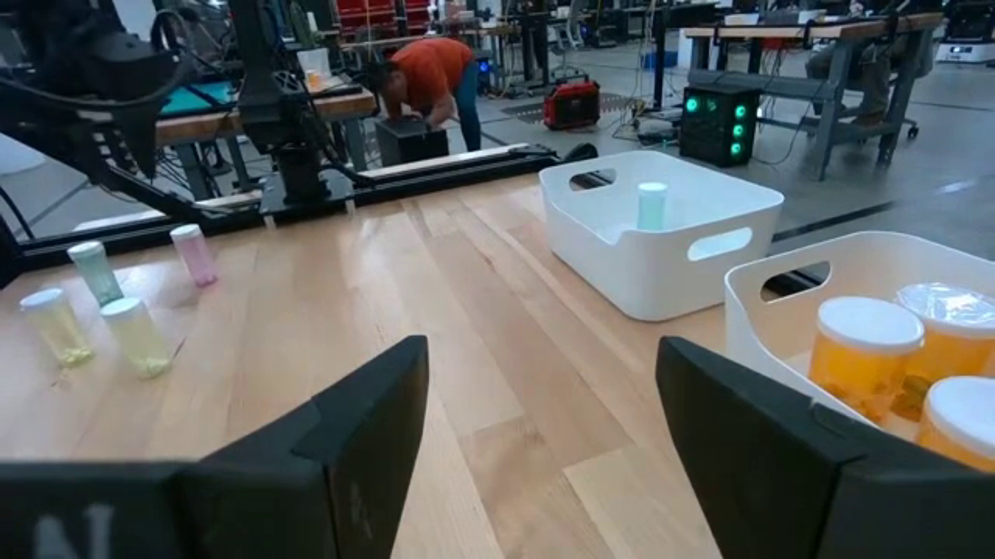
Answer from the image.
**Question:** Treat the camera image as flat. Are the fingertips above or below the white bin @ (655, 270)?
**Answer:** below

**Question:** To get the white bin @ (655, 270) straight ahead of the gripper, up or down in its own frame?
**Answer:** down

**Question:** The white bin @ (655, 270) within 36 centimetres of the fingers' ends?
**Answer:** yes

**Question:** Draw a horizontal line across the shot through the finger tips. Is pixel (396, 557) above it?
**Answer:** no

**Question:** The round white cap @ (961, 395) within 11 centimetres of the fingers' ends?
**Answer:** no

